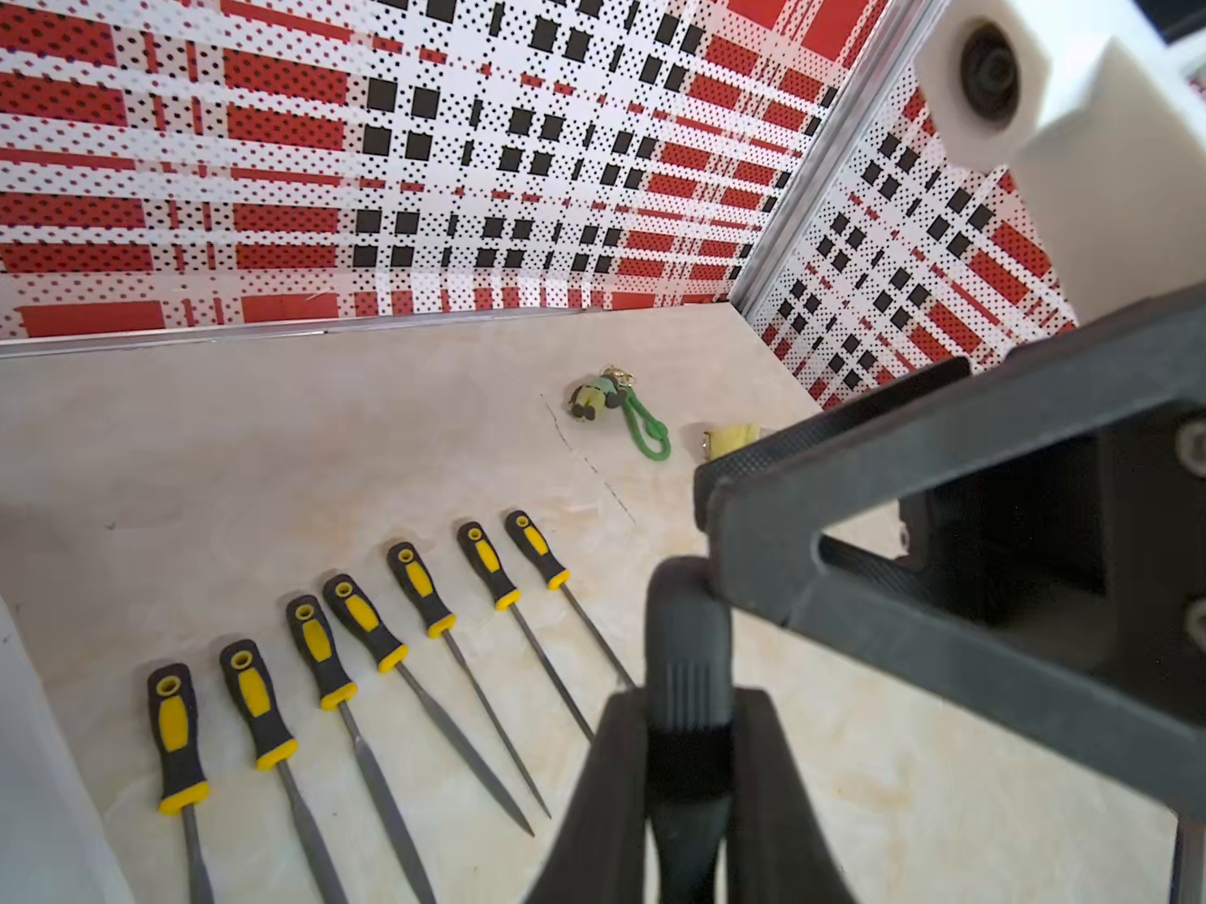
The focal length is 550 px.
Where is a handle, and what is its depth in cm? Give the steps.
Pixel: (250, 685)
Edge pixels: (235, 642), (280, 763)
Apparent size = √((280 − 235)² + (763 − 642)²) = 129 px
True size ≈ 6.1 cm
Depth = focal length × true size ÷ apparent size = 550 × 6.1 ÷ 129 = 26.0 cm
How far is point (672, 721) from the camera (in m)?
0.083
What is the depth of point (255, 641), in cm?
29.7
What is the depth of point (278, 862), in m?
0.247
